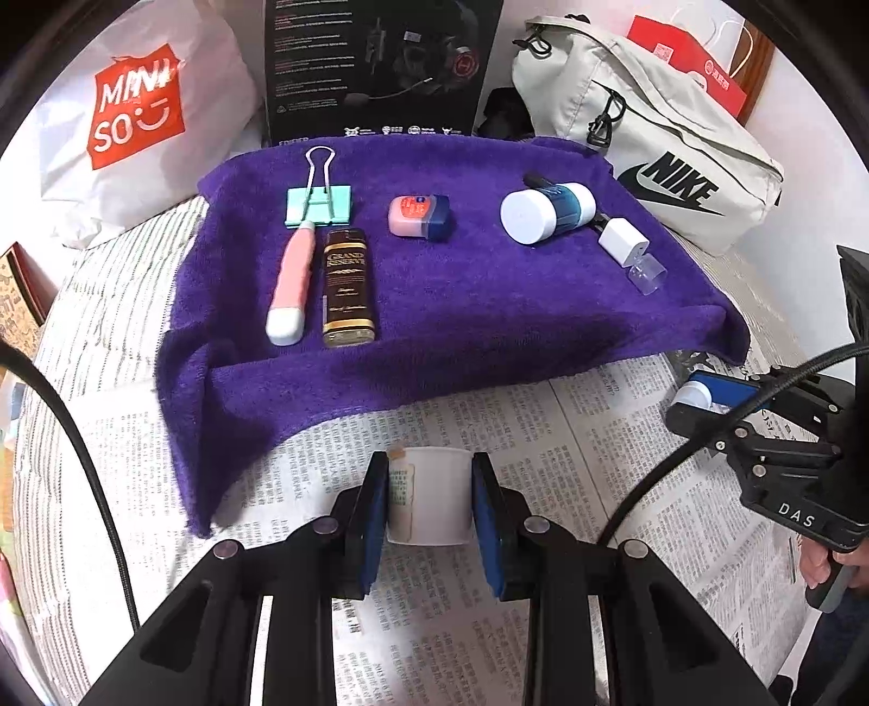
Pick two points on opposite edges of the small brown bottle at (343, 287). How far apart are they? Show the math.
True span ≈ 2.1 cm
Opposite edges: (324, 289), (368, 285)
Span in the image = √((368 - 324)² + (289 - 285)²) = 44 px
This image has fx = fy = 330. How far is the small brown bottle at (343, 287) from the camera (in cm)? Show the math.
Distance from the camera = focal length · true span / span in the image = 330 · 2.1 / 44 = 15.8 cm
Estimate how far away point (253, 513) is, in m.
0.11
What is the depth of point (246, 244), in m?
0.16
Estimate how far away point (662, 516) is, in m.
0.13
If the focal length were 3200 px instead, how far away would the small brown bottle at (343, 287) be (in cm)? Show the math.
Distance from the camera = focal length · true span / span in the image = 3200 · 2.1 / 44 = 152.7 cm
